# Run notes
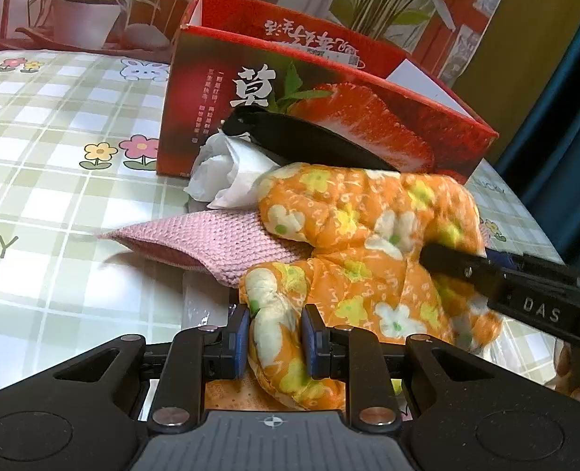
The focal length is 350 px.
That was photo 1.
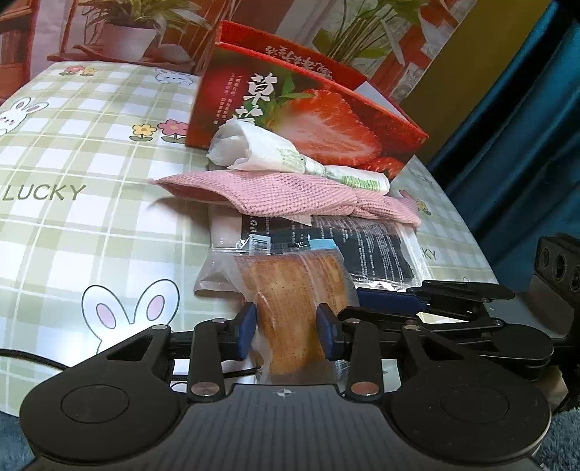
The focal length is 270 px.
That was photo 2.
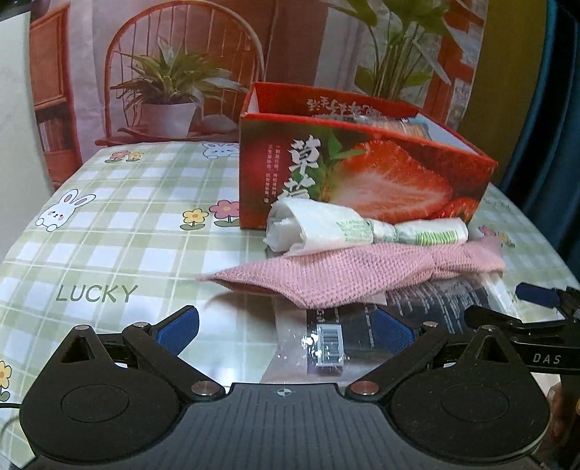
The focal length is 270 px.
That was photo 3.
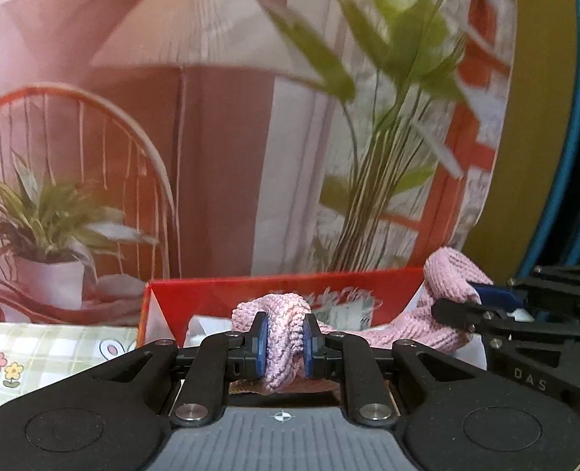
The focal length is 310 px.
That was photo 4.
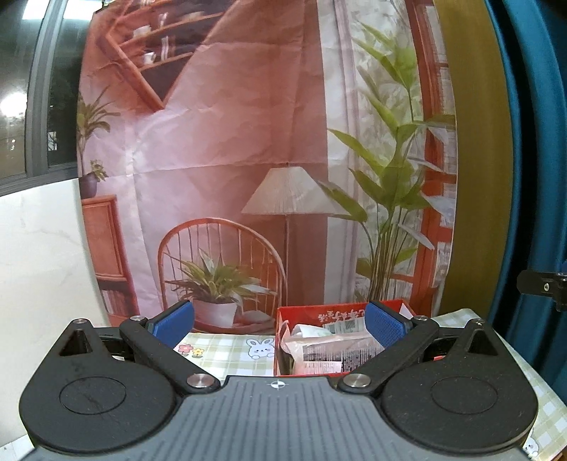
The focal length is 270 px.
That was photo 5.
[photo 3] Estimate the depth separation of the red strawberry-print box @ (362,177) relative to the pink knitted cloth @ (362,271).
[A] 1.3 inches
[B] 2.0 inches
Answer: B
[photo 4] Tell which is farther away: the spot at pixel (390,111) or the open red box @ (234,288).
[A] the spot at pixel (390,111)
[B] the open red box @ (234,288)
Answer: A
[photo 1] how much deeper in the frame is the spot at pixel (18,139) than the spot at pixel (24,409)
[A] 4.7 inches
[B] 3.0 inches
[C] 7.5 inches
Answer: C
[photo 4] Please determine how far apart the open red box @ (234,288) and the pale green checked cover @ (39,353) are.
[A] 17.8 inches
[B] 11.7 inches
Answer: B
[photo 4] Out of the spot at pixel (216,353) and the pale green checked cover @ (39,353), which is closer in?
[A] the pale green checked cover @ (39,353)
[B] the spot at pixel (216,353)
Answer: B
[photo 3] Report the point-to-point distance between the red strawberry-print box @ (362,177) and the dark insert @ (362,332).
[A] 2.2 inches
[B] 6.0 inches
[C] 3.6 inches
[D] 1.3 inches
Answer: B
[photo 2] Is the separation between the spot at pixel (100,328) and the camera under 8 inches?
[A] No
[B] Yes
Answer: B
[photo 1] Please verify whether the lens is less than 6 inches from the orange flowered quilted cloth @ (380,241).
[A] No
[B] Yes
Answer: A
